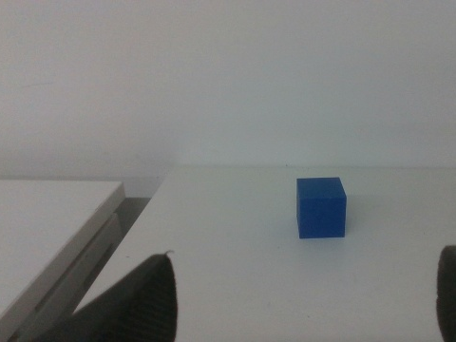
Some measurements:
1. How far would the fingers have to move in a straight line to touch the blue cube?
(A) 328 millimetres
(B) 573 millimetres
A
